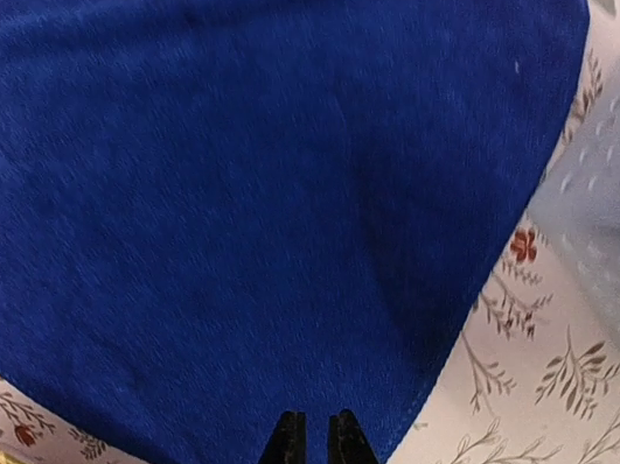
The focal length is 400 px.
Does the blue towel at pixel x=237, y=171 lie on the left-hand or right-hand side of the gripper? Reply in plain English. To bring the tool in line with the blue towel at pixel x=237, y=171, nudge it left.
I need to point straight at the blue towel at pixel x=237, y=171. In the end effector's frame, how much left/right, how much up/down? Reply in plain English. The in-plane displacement from the gripper axis to the blue towel at pixel x=237, y=171 amounts to 2.6 centimetres to the left and 4.7 centimetres up.
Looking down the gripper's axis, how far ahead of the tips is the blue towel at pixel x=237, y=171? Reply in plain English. The along-axis distance from the fingertips to the blue towel at pixel x=237, y=171 works out to 6.4 centimetres.
